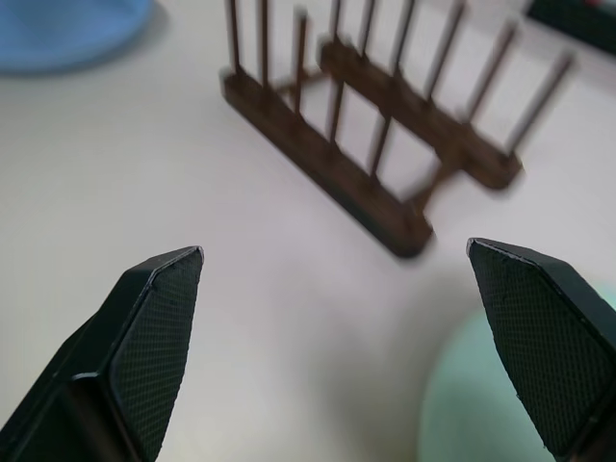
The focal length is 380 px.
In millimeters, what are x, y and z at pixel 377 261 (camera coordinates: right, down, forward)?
(45, 19, 232)

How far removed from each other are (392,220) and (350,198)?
3.2 cm

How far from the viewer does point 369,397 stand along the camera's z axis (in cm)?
18.1

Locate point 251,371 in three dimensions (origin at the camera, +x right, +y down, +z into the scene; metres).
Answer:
(-0.025, 0.069, 0.187)

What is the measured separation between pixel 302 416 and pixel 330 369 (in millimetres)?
26

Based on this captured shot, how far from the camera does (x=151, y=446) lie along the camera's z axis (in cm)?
6.7

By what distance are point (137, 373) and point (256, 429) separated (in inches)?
4.98

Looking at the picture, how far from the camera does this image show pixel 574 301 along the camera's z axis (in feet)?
0.214

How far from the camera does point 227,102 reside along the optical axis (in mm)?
309

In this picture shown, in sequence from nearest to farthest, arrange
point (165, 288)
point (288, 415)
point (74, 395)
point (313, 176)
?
point (74, 395)
point (165, 288)
point (288, 415)
point (313, 176)

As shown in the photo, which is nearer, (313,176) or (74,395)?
(74,395)

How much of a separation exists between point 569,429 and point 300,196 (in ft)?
0.690

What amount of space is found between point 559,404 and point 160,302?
7.6 cm

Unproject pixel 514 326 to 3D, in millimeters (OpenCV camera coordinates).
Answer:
(46, 21, 81)

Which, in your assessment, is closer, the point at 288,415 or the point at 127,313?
the point at 127,313

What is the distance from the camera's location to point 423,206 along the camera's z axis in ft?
0.770

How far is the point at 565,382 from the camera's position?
6.6cm

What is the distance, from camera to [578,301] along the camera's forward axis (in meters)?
0.065

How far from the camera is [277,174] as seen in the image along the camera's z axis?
27.3 centimetres

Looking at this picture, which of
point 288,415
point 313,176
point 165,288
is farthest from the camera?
point 313,176

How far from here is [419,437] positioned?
16.9 centimetres

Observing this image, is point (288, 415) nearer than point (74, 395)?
No
